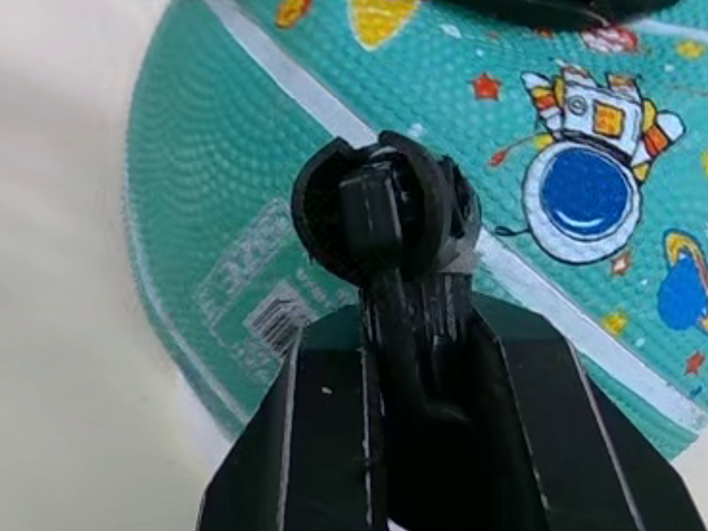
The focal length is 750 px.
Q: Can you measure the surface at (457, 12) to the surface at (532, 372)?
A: Approximately 8.8 centimeters.
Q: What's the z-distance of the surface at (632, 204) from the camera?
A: Approximately 13.5 centimeters.
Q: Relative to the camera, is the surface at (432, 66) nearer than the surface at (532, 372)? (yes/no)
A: No.
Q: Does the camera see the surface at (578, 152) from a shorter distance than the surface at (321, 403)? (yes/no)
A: No.
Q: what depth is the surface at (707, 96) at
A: Approximately 14.5 centimeters.
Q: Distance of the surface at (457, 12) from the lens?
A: Approximately 14.0 centimeters.
